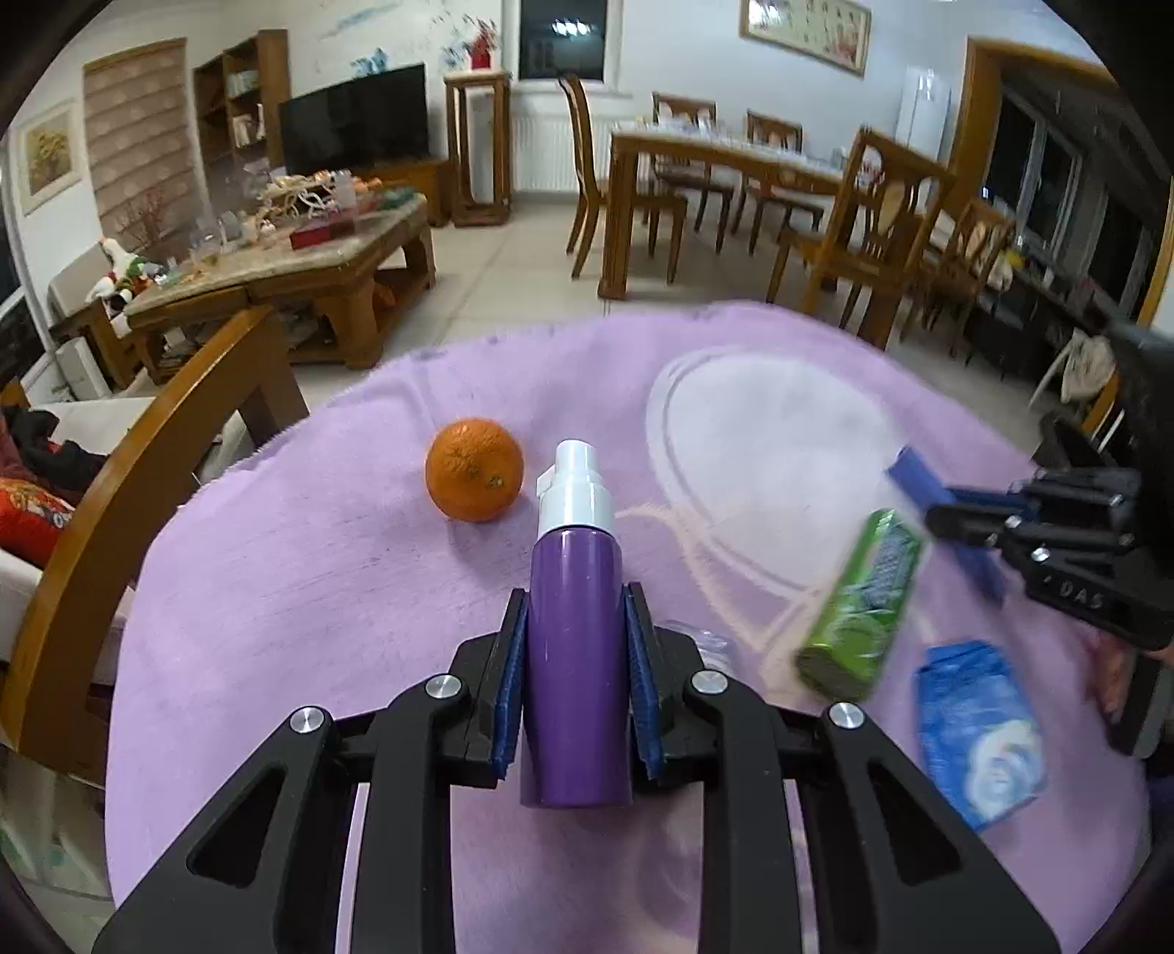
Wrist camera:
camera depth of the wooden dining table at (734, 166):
127.3 centimeters
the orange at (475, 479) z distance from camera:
15.0 centimeters
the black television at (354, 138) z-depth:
206.4 centimeters
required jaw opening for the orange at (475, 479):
3.5 centimeters
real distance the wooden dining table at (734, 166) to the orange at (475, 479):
174.5 centimeters
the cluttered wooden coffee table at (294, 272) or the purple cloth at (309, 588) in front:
the purple cloth
